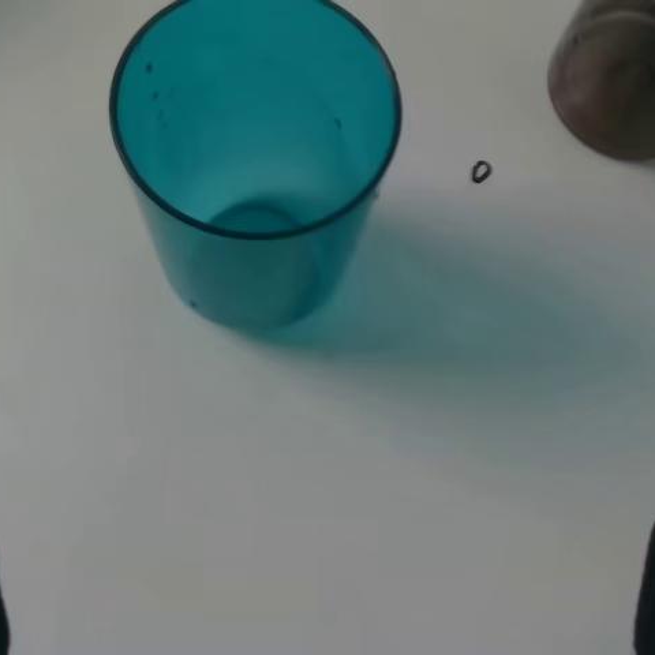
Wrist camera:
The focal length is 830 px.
Is the cup @ 622,103 positioned to the left or right of the gripper in this frame? Answer in a sentence. Relative to my fingers, the cup @ 622,103 is on my right.
In the approach direction, what's the distance between the fingertips and the cup @ 622,103? Answer in a sentence. The remaining forward travel before the fingers are even with the cup @ 622,103 is 209 mm.
State the up/down offset of the cup @ 622,103 from the gripper's pointing line in the gripper frame. Answer in a sentence. The vertical component of the cup @ 622,103's offset from the gripper axis, in the wrist image, is 32 mm up.
